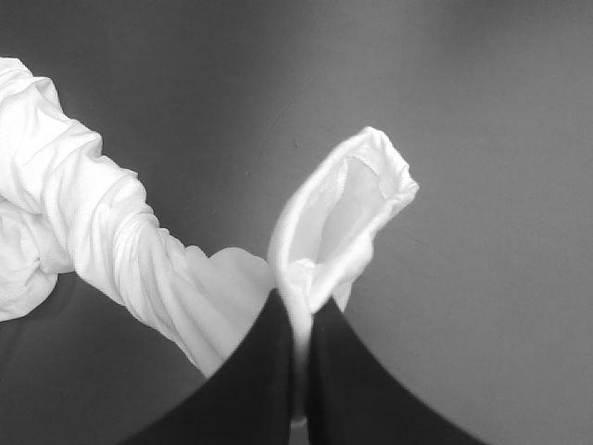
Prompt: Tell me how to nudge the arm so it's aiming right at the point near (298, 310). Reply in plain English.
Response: Shift 1 mm to the left and 13 mm up.

